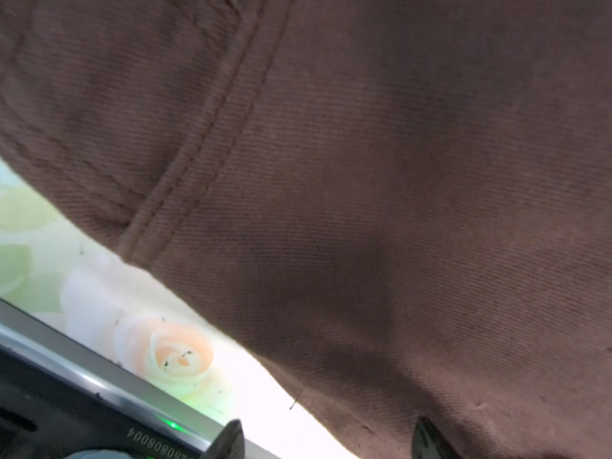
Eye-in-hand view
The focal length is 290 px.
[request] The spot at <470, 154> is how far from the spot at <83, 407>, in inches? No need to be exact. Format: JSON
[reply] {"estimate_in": 6}
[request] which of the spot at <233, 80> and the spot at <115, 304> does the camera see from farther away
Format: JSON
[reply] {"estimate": "spot at <115, 304>"}
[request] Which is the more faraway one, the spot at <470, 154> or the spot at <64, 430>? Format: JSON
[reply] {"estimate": "spot at <64, 430>"}
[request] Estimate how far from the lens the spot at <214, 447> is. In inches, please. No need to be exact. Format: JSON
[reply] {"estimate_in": 3}
